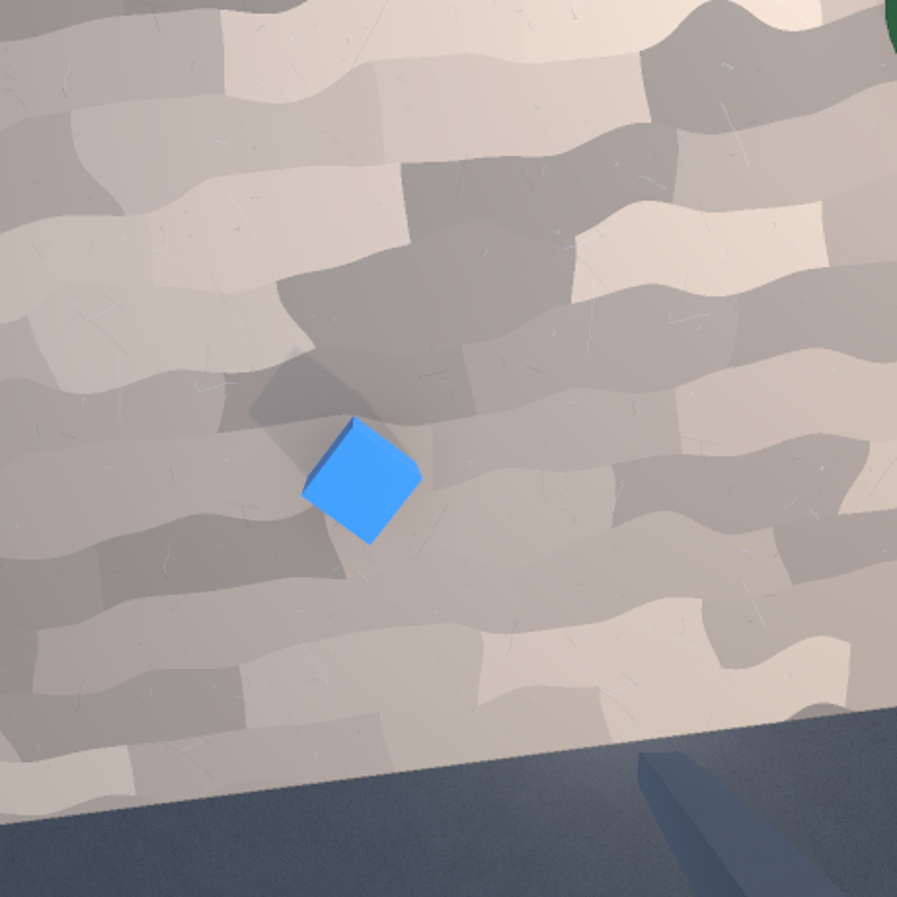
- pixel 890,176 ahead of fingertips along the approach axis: 0.26 meters
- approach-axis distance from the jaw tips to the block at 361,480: 0.22 meters
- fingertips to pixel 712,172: 0.34 meters
